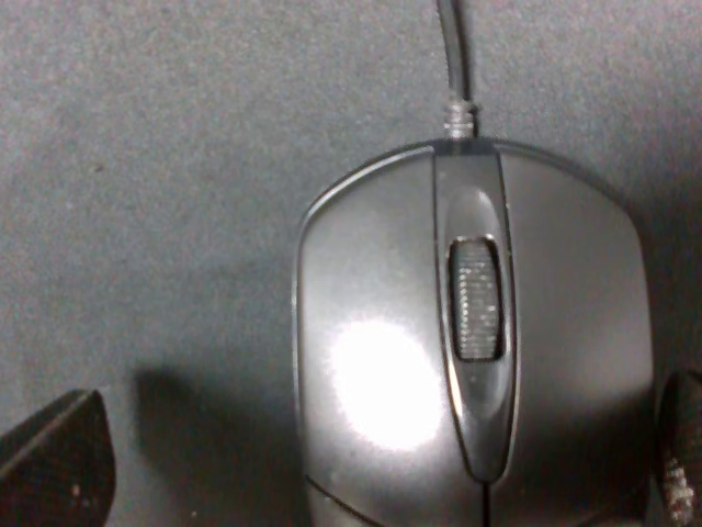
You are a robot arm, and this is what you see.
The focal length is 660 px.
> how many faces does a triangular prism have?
a triangular prism has five faces.
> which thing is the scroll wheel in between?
the scroll wheel is between the left and right mouse buttons.
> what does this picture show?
it's a close-up from above of a dark wired computer mouse on a plain grey surface, with dark gripper fingertips at the lower left and right edges.
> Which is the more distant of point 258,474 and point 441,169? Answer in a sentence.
Point 258,474 lies farther out.
